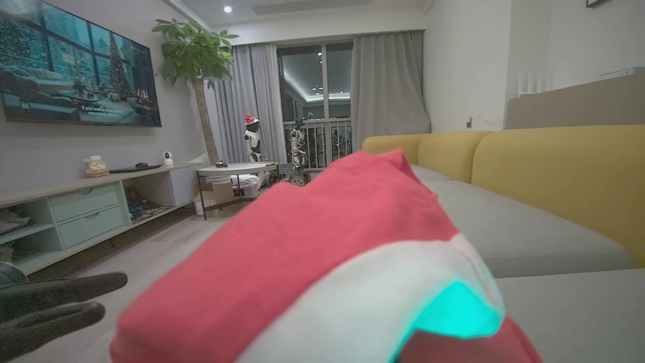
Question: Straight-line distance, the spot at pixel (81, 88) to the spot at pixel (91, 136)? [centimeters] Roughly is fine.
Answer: 35 centimeters

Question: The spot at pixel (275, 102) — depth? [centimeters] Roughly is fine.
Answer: 376 centimeters

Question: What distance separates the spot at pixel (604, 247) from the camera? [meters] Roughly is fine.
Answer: 0.66 meters

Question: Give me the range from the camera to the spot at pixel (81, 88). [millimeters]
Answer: 1760 millimeters

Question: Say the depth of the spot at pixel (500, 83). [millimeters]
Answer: 1775 millimeters

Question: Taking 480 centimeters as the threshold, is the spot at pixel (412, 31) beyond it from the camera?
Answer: no

